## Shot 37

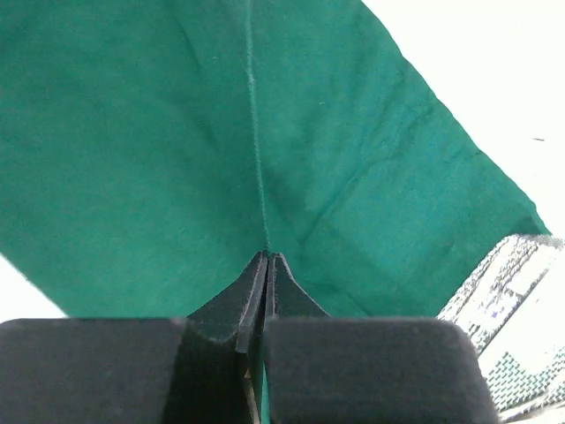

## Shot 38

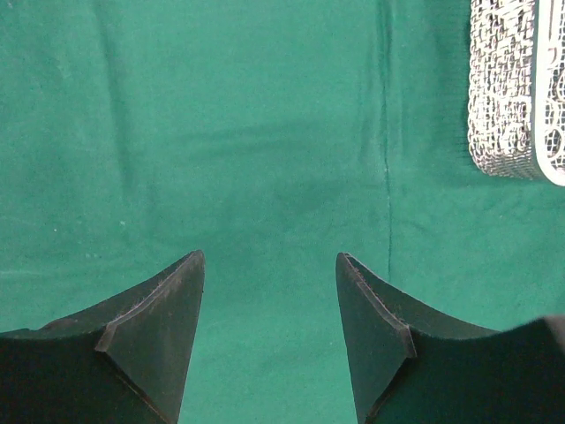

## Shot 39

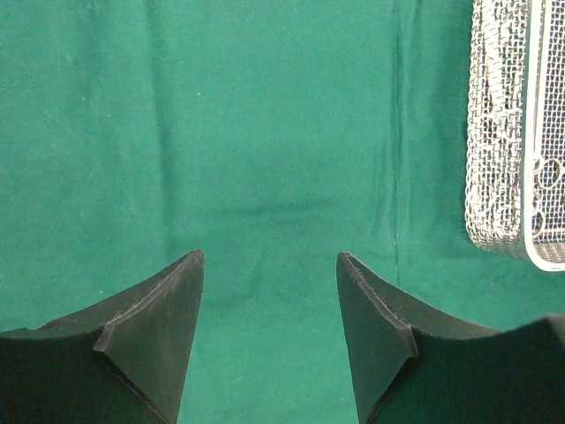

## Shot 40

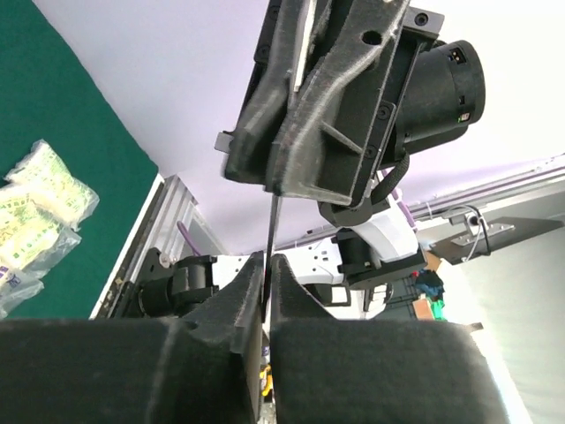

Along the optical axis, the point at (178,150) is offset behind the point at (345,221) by 44 centimeters.
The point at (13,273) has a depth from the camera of 38 centimeters.
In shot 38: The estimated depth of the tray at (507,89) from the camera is 24 centimeters.
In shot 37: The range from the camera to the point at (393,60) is 26 centimeters.
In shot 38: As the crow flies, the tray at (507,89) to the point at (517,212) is 10 centimeters.
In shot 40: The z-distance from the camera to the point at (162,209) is 71 centimeters.
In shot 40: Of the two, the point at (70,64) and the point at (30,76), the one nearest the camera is the point at (30,76).
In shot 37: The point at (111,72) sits 22 centimeters from the camera.
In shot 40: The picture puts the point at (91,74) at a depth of 63 centimeters.
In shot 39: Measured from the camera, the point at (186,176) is 25 centimeters away.
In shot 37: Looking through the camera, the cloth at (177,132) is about 24 centimeters away.
